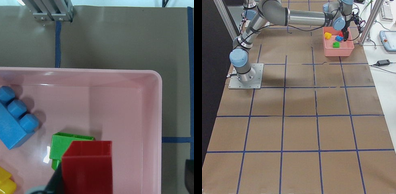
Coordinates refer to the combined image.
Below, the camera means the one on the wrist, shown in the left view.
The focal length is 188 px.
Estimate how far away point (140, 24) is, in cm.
34.1
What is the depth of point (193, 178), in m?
0.13
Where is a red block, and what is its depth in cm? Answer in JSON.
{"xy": [87, 168], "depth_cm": 12.1}
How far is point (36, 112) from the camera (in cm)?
33.2
